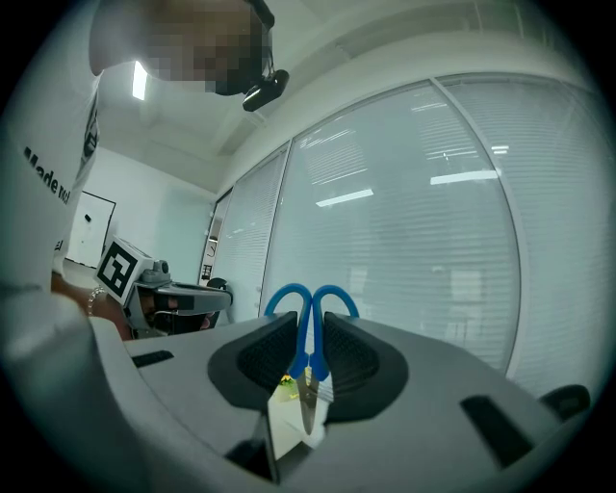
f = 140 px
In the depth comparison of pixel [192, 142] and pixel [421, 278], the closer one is pixel [421, 278].
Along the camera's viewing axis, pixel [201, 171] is 1.98 m out.
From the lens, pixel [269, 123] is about 1.47 m away.
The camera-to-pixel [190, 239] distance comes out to 1.87 m.
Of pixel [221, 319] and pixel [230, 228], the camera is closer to pixel [221, 319].
